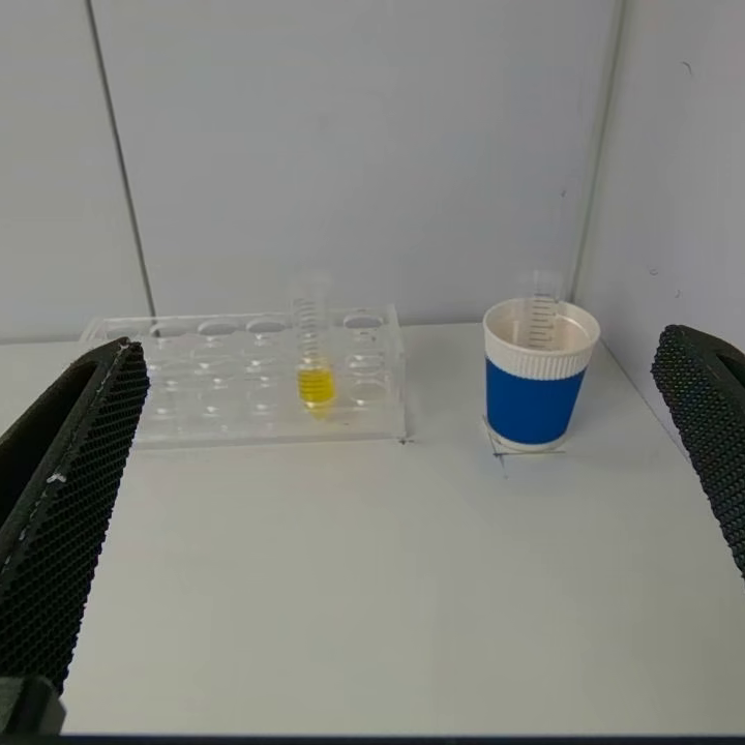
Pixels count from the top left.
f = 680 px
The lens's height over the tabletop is 32 cm.
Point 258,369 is 4 cm above the tabletop.
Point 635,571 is 0 cm above the tabletop.
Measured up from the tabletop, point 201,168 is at 15 cm.
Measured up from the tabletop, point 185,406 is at 2 cm.
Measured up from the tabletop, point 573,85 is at 21 cm.
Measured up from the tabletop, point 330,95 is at 21 cm.
